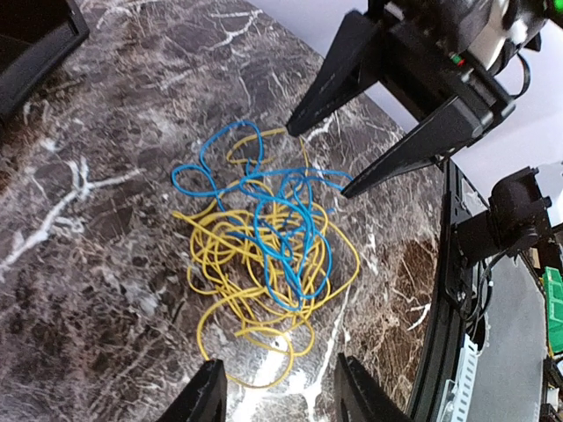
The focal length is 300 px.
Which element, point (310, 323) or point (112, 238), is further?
point (310, 323)

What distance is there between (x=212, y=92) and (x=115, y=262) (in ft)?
0.606

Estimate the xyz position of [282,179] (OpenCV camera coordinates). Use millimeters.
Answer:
(8, -29, 269)

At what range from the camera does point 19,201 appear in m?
0.150

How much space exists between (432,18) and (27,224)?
266 millimetres

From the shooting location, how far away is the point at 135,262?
178 millimetres

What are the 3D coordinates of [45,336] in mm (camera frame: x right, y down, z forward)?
(-132, 72, 129)

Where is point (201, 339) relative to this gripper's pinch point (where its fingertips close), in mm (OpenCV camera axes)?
(-48, 27, 85)

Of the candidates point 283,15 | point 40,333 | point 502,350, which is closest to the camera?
point 40,333

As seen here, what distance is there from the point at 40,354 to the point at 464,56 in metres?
0.282

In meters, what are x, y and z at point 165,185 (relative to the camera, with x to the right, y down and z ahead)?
(-0.079, -0.019, 0.210)

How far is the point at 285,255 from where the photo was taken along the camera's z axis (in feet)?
0.758

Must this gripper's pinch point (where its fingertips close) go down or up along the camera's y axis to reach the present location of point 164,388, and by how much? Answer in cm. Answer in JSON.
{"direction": "down", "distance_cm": 5.1}

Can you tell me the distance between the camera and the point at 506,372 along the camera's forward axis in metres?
0.335

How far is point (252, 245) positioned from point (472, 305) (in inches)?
12.99

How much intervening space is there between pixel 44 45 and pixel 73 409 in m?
0.247

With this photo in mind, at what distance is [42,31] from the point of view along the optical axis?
15.2 centimetres

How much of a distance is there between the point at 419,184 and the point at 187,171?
0.323m

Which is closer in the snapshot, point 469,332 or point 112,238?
point 112,238

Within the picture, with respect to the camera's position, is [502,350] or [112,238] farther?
[502,350]

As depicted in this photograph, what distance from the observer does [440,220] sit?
0.391 meters

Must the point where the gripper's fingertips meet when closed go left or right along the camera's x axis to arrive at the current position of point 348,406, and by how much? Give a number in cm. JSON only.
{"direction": "right", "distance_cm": 2.1}

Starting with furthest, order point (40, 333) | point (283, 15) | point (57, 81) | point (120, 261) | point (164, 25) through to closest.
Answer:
point (283, 15) → point (164, 25) → point (57, 81) → point (120, 261) → point (40, 333)

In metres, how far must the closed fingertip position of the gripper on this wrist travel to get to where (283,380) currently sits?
0.117

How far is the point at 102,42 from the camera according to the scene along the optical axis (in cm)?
23.4

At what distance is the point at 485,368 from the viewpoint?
1.009 feet

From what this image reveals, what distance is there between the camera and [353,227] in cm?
28.9
